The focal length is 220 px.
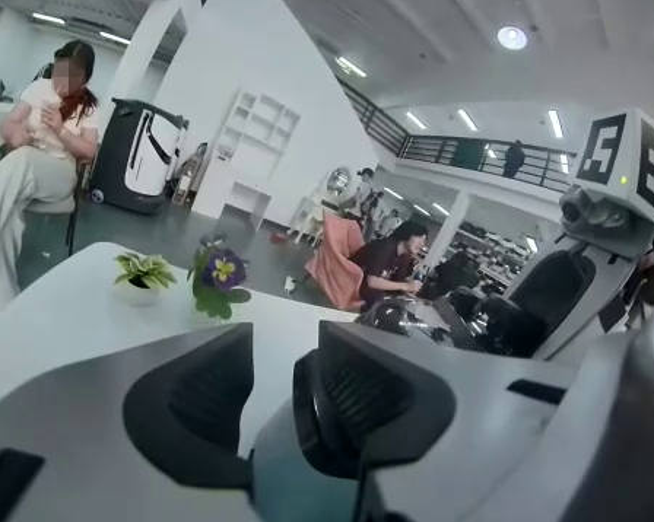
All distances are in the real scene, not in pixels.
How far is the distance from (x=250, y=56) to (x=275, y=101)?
0.812 m

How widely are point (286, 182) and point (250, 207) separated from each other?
29.31 inches

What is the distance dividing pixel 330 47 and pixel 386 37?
2.077 metres

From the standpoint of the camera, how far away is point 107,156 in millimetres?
1228

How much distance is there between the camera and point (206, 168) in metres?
2.405

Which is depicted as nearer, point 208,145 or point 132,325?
point 132,325

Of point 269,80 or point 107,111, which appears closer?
point 107,111

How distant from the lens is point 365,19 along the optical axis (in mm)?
3862

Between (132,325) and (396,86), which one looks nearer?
(132,325)

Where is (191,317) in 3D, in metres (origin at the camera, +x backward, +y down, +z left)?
(-0.328, 0.102, 0.216)

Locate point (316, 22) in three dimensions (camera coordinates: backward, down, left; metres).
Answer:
(-4.308, -7.040, -0.019)

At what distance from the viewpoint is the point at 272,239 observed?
3.152 metres

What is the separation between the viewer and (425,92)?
5.919 m

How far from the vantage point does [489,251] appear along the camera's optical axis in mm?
4002

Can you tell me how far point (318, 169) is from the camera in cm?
358.8

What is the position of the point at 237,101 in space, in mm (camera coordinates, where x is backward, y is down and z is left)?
(-2332, -2154, 1174)

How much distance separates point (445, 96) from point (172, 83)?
748.3 cm

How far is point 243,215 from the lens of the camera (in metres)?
3.389

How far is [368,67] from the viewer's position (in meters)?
5.859

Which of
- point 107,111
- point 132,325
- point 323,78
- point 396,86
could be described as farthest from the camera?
point 396,86

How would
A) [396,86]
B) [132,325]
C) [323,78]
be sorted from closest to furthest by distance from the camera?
[132,325] → [323,78] → [396,86]

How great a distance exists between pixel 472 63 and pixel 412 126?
365.3 centimetres

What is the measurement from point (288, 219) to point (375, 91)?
22.956 ft
